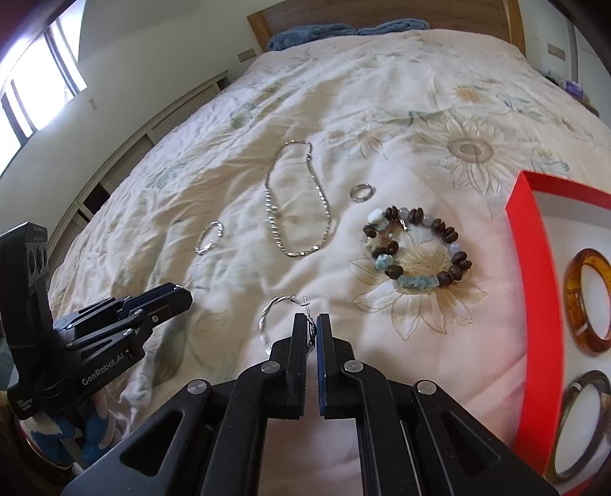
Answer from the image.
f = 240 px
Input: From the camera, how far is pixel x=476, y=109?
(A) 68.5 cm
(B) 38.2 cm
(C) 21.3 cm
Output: C
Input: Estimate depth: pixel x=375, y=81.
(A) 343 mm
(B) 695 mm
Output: A
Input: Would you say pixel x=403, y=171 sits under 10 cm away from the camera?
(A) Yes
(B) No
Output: B
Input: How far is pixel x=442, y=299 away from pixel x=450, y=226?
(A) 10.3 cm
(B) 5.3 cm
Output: B
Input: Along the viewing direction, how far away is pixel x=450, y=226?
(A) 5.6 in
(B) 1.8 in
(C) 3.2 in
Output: A
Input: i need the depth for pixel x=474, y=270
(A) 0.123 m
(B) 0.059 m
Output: A
